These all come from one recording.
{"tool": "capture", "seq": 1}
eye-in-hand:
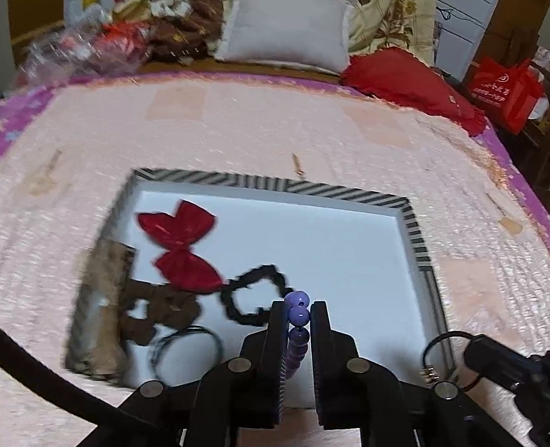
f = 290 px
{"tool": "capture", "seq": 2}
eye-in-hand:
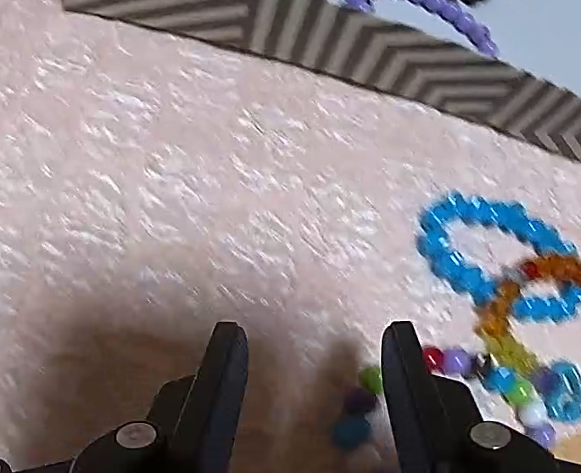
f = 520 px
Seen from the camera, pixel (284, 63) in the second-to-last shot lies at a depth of 74.5 centimetres.
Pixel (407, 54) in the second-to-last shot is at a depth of 72.4 centimetres.
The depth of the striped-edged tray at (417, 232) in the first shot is 29.0 centimetres.
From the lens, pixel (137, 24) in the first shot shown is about 64.8 centimetres away.
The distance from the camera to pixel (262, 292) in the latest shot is 15.6 centimetres.
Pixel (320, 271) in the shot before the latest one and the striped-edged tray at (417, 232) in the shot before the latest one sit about 11.9 centimetres from each other.
